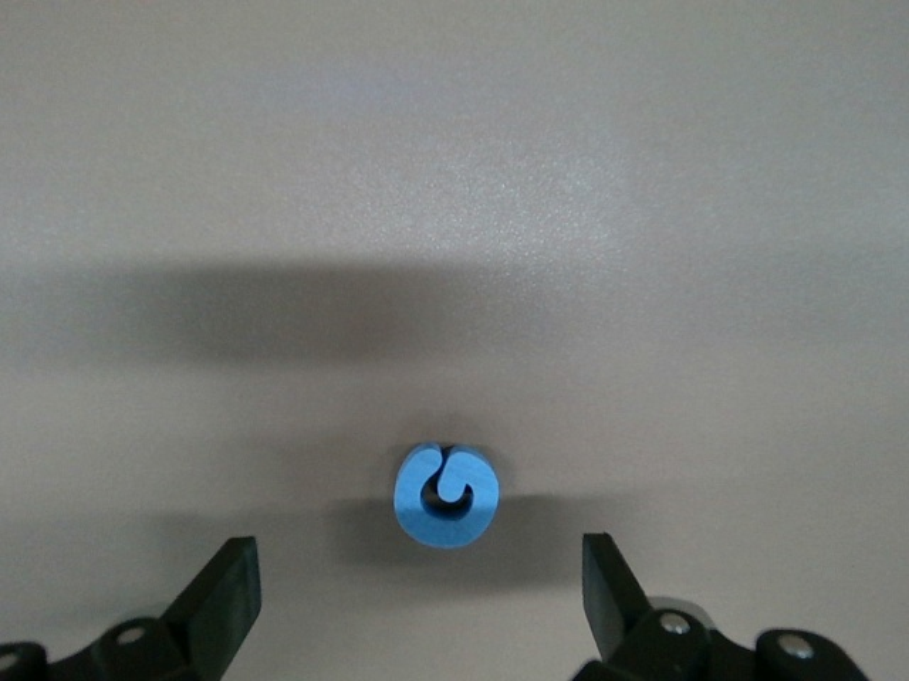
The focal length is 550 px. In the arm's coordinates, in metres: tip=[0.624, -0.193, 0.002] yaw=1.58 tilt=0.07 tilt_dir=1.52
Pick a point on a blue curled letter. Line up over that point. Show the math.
Blue curled letter: at (448, 494)
Spot straight below the gripper: (421, 542)
Offset right in the image ≈ 0.008 m
Offset up in the image ≈ 0.016 m
Image right, in the arm's axes = (cos(yaw), sin(yaw)) = (cos(1.58), sin(1.58)) = (-0.009, 1.000)
Image up, in the arm's axes = (-sin(yaw), cos(yaw)) = (-1.000, -0.009)
Move = offset right × image right + offset up × image up = 0.008 × (-0.009, 1.000) + 0.016 × (-1.000, -0.009) = (-0.016, 0.008) m
New position = tip + move = (0.624, -0.193) + (-0.016, 0.008) = (0.608, -0.185) m
Length of the move = √((-0.016)² + 0.008²) = 0.018 m
Lined up already (within 0.02 m)? 0.018 < 0.02, so yes
